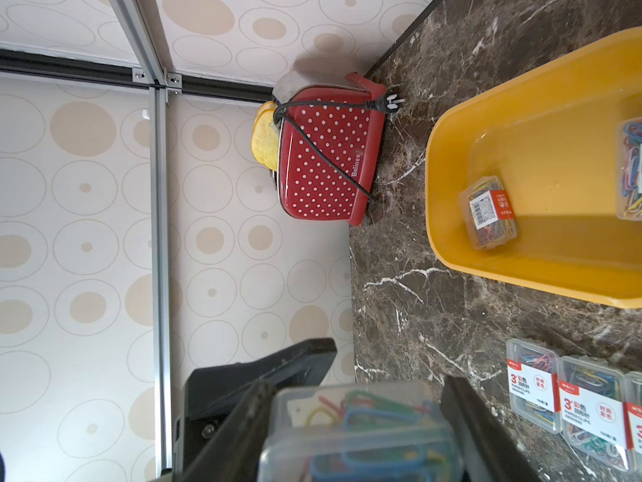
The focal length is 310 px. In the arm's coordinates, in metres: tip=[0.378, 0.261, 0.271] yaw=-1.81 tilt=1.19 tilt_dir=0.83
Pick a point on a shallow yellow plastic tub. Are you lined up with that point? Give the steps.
Shallow yellow plastic tub: at (533, 133)
Going straight down, the gripper lands at: (362, 396)
Gap right in the picture ≈ -0.125 m (as if seen from straight overhead; perspective puts the point's pixel right of the landing spot)
Gap up in the picture ≈ 0.137 m
Picture right, in the arm's axes = (cos(yaw), sin(yaw)) = (cos(-1.81), sin(-1.81)) = (-0.237, -0.972)
Picture up, in the arm's axes = (-sin(yaw), cos(yaw)) = (0.972, -0.237)
Move = gap right * picture right + gap up * picture up = -0.125 * (-0.237, -0.972) + 0.137 * (0.972, -0.237) = (0.163, 0.089) m
New position = tip + move = (0.378, 0.261) + (0.163, 0.089) = (0.541, 0.350) m
Distance to move = sqrt(0.163^2 + 0.089^2) = 0.186 m
Lined up (within 0.02 m)? 0.186 >= 0.02, so no
